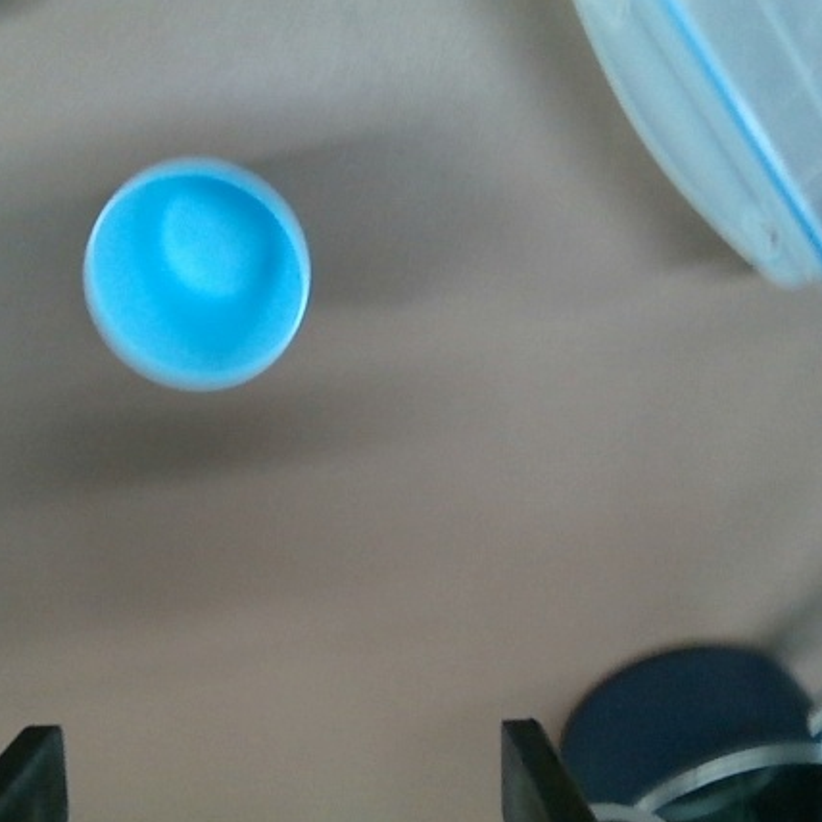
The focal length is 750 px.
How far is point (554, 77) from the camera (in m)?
0.31
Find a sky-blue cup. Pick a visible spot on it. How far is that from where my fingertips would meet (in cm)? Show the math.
Where the fingertips would meet: at (286, 730), depth ~ 16.4 cm
Sky-blue cup: at (196, 265), depth ~ 32.9 cm
Forward = object depth - fingertip depth = 32.9 - 16.4 = 16.5 cm
Right of the fingertips ~ -5.1 cm
Down from the fingertips ~ -14.6 cm
Straight-line distance = sqrt(forward**2 + right**2 + down**2) = sqrt(16.5**2 + (-5.1)**2 + (-14.6)**2) = 22.6 cm
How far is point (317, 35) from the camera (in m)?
0.30
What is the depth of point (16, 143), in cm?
31.1
